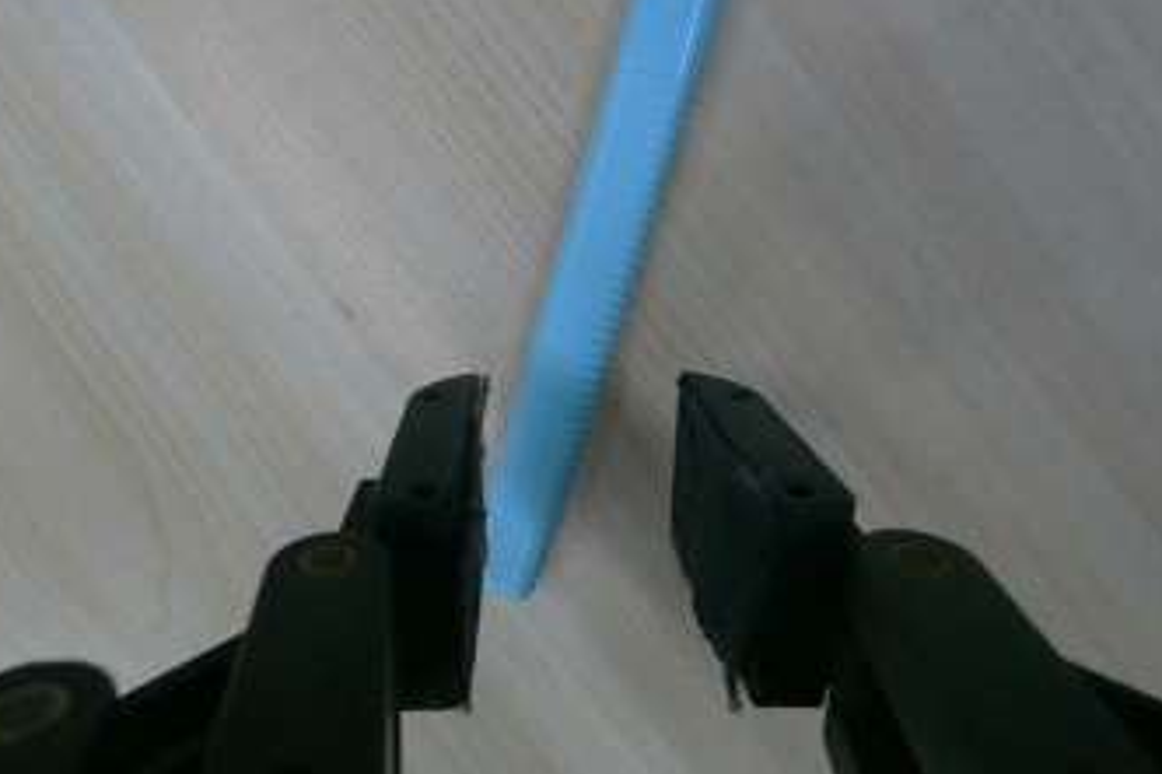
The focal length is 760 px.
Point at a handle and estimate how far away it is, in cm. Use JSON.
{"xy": [610, 253], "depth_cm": 11.4}
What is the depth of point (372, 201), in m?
0.127
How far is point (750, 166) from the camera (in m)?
0.115
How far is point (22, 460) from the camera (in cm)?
14.8
